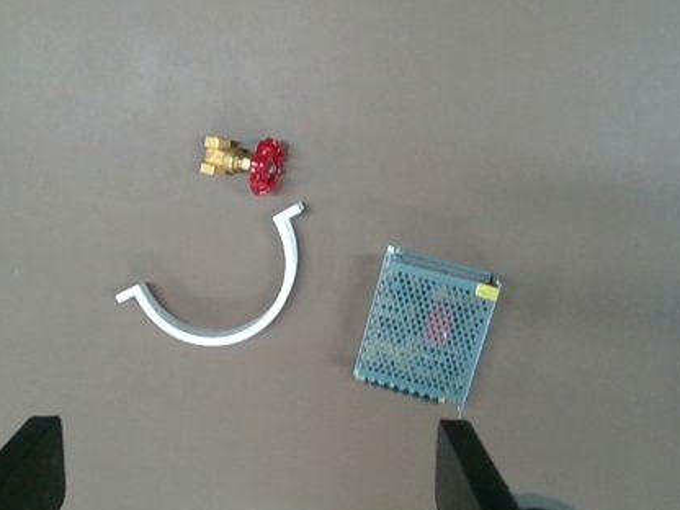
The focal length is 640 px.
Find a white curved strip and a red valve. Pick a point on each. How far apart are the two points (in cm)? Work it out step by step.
White curved strip: pixel (198, 337), depth ~ 60.4 cm
Red valve: pixel (268, 159), depth ~ 55.6 cm
Offset in the image plane ~ 17.9 cm
Depth offset = 60.4 - 55.6 = 4.8 cm
Total distance = sqrt(offset in the image plane**2 + depth offset**2) = sqrt(17.9**2 + 4.8**2) = 18.5 cm
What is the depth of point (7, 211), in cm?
63.2
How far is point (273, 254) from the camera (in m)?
0.60
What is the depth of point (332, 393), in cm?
61.4
